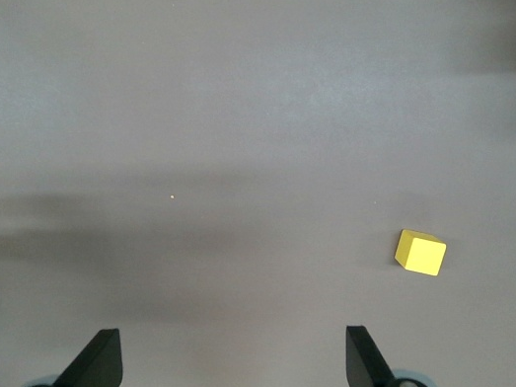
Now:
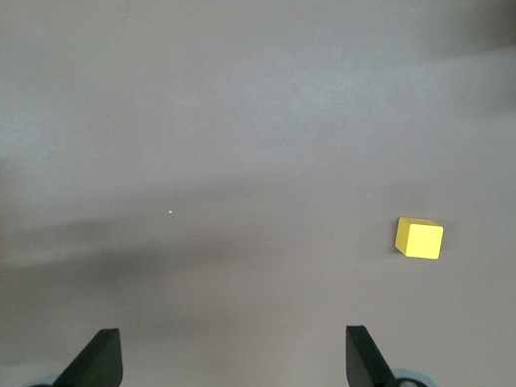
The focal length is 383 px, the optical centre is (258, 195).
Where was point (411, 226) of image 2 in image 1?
[414, 240]
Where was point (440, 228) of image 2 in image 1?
[443, 245]
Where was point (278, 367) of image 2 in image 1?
[262, 365]
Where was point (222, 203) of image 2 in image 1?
[225, 194]
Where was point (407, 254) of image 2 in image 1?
[407, 267]
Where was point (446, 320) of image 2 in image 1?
[436, 337]
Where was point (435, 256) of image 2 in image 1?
[434, 272]
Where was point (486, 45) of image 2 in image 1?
[513, 66]
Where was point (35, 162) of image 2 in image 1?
[39, 130]
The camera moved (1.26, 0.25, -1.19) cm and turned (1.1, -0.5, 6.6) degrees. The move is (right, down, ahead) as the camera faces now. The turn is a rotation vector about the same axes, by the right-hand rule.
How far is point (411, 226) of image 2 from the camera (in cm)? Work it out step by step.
Same point in image 1: (414, 240)
Lens distortion: small
With the camera's turn undone = (414, 240) rotated by (-1.1, 0.5, -6.6) degrees = (423, 229)
Parallax in x = 423 - 411 = 12 px
Pixels from centre = 423 - 258 = 165 px
Depth = (focal length * move right - pixels from centre * move ahead) / parallax = (383 * 1.26 - 165 * (-1.19)) / 12 = (482.58 - (-196.35)) / 12 = 678.93 / 12 = 56.6 cm
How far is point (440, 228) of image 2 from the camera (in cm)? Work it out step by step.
Same point in image 1: (443, 245)
Lens distortion: small
With the camera's turn undone = (443, 245) rotated by (-1.1, 0.5, -6.6) degrees = (453, 231)
Parallax in x = 453 - 440 = 13 px
Pixels from centre = 453 - 258 = 195 px
Depth = (focal length * move right - pixels from centre * move ahead) / parallax = (383 * 1.26 - 195 * (-1.19)) / 13 = (482.58 - (-232.05)) / 13 = 714.63 / 13 = 55.0 cm
